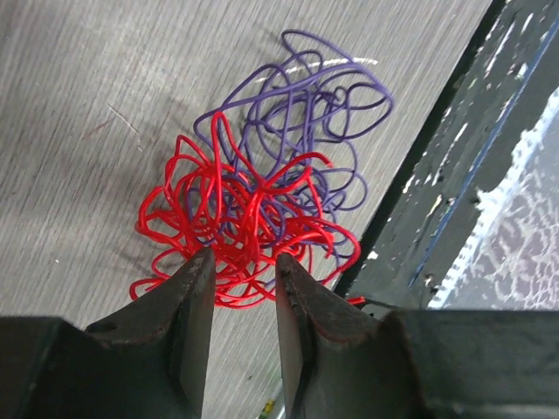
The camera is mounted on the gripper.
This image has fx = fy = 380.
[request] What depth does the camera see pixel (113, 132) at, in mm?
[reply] 162 millimetres
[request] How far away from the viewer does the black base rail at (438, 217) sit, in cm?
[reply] 30.9 centimetres
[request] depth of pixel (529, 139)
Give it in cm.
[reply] 33.3 centimetres
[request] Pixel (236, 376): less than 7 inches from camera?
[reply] no
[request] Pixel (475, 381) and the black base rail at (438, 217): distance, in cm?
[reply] 29.7 centimetres
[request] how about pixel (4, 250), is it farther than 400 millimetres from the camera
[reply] no
